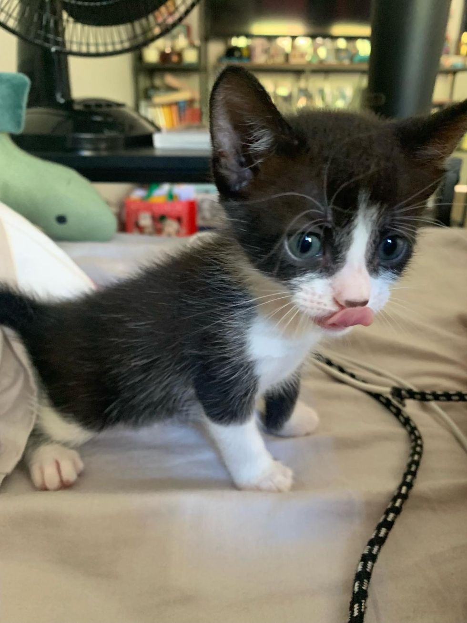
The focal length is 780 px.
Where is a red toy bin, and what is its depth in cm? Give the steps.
Position in the image: (160, 211)
Opposite edges: (124, 211), (195, 216)
Span in the image = sqrt((195 - 124)**2 + (216 - 211)**2) = 71 px
Physical span ~ 16.0 cm
Distance = focal length * physical span / span in the image = 780 * 16.0 / 71 = 175.8 cm
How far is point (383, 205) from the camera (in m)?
0.679
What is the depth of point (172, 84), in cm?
245.2
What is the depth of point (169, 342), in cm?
81.8
